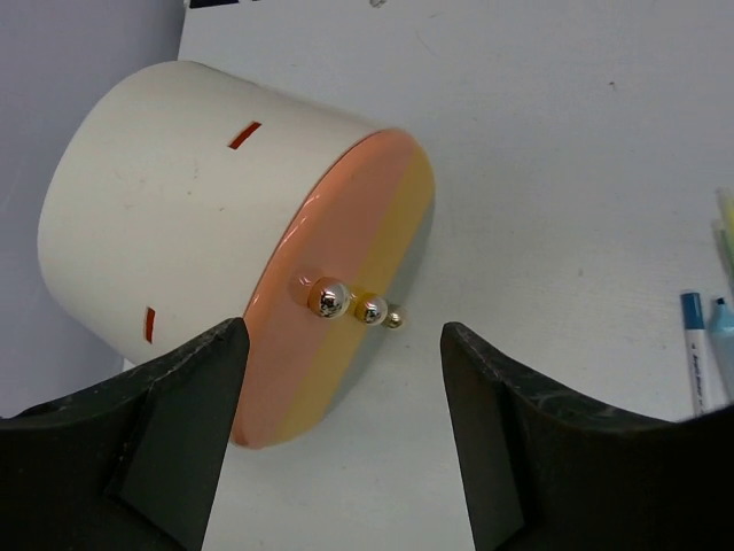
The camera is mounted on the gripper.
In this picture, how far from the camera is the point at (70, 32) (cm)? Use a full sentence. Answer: From the viewpoint of this photo, the point at (70, 32) is 48.2 centimetres away.
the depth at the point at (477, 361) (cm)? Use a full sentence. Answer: The point at (477, 361) lies at roughly 10.4 centimetres from the camera.
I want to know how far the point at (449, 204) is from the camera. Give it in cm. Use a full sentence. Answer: The distance from the camera to the point at (449, 204) is 44.6 centimetres.
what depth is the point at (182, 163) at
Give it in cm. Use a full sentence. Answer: The distance between the lens and the point at (182, 163) is 24.2 centimetres.
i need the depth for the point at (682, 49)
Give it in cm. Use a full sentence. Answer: The distance between the camera and the point at (682, 49) comes out to 40.1 centimetres.
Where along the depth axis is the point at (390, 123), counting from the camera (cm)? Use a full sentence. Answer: The camera is separated from the point at (390, 123) by 47.7 centimetres.
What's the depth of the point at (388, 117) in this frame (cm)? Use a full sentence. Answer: The distance between the camera and the point at (388, 117) comes out to 47.8 centimetres.
